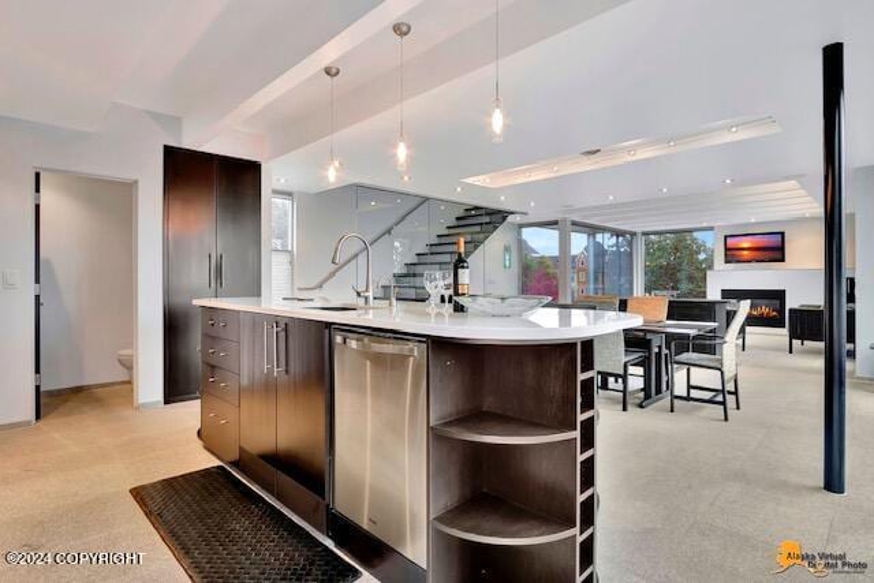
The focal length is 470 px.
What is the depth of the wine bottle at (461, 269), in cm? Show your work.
Edges: (461, 236), (461, 312)
Actual size ≈ 37.0 cm
Size in the image = 312 - 236 = 76 px
Depth = focal length · actual size / size in the image = 470 · 37.0 / 76 = 228.8 cm
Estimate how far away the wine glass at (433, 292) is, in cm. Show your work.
Edges: (431, 270), (436, 308)
Actual size ≈ 17.9 cm
Size in the image = √((436 - 431)² + (308 - 270)²) = 38 px
Depth = focal length · actual size / size in the image = 470 · 17.9 / 38 = 221.4 cm
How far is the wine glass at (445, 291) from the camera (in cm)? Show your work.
Edges: (446, 269), (445, 308)
Actual size ≈ 18.8 cm
Size in the image = √((446 - 445)² + (308 - 269)²) = 39 px
Depth = focal length · actual size / size in the image = 470 · 18.8 / 39 = 226.6 cm
